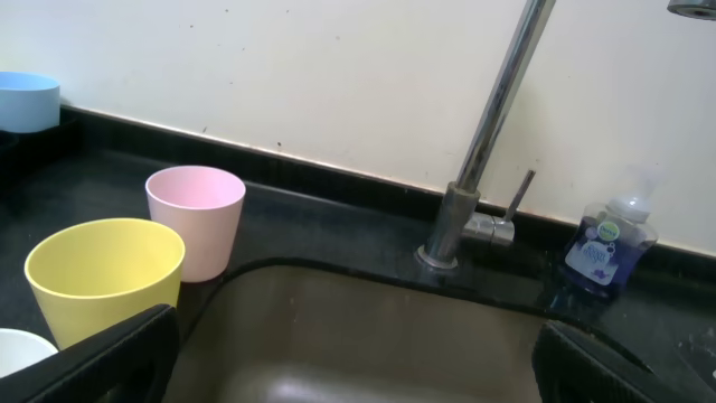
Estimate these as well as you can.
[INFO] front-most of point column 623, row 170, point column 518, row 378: point column 518, row 378
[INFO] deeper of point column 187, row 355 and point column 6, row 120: point column 6, row 120
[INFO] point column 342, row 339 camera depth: 31.8 cm
